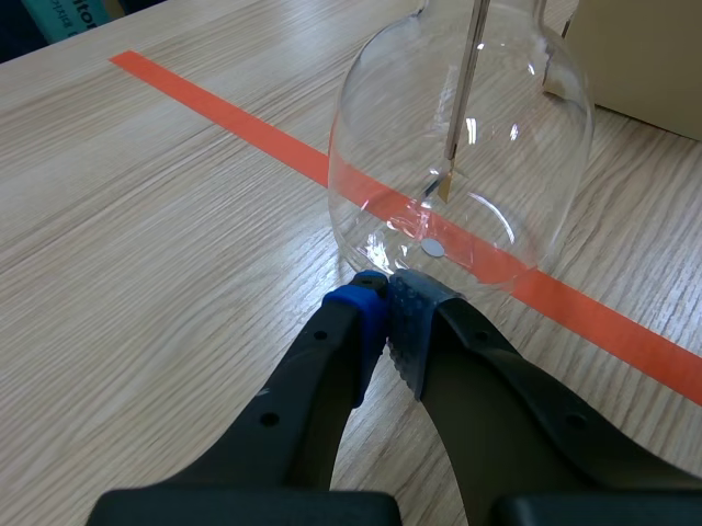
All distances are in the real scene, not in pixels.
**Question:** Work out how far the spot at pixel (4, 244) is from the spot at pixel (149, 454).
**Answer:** roughly 6in

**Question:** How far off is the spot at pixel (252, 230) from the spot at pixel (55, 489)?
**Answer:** roughly 5in

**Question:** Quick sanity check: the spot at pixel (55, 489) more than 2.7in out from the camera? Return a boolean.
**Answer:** true

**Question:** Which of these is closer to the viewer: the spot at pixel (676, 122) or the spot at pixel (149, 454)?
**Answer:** the spot at pixel (149, 454)

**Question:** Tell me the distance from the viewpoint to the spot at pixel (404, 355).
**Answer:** roughly 5in

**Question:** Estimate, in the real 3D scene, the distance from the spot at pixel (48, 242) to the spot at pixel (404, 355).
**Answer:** roughly 8in

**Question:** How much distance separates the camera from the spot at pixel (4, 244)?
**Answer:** roughly 8in

